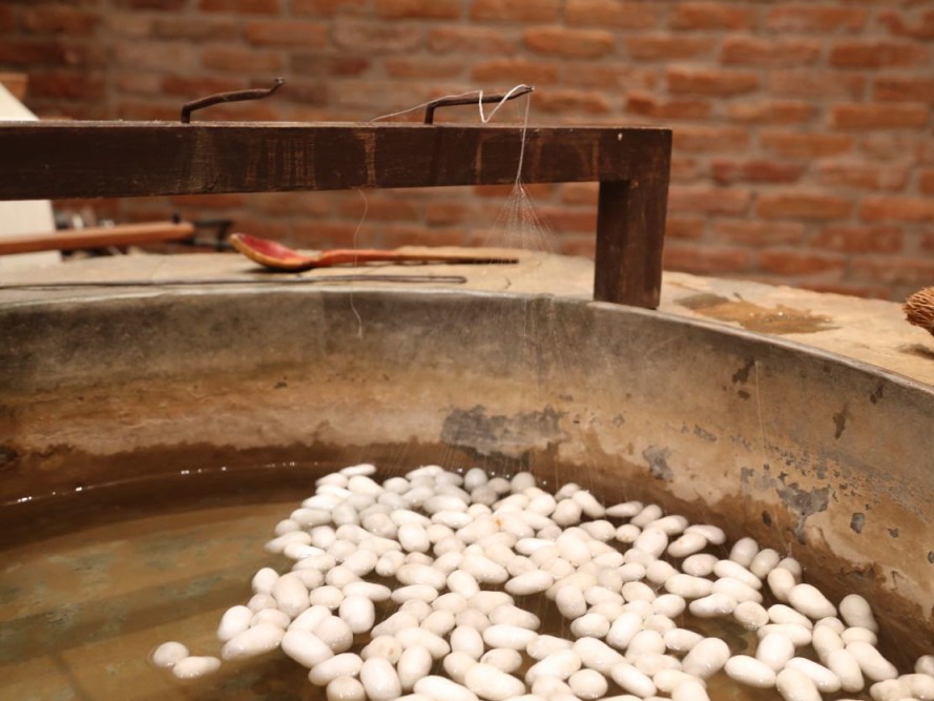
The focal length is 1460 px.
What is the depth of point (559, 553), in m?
1.42
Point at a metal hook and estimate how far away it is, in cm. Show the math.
Location: (473, 101)
Endpoints: (427, 109), (534, 88)
Size in pixels = √((534 − 427)² + (109 − 88)²) = 109 px
Physical size ≈ 10.4 cm
Depth = focal length × physical size / size in pixels = 1460 × 10.4 / 109 = 139.3 cm
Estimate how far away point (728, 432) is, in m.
1.46
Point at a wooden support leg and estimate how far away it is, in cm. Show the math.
Location: (630, 241)
Endpoints: (625, 304), (636, 179)
Size in pixels = √((636 − 625)² + (304 − 179)²) = 125 px
Physical size ≈ 13.2 cm
Depth = focal length × physical size / size in pixels = 1460 × 13.2 / 125 = 154.2 cm
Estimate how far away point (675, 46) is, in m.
2.27
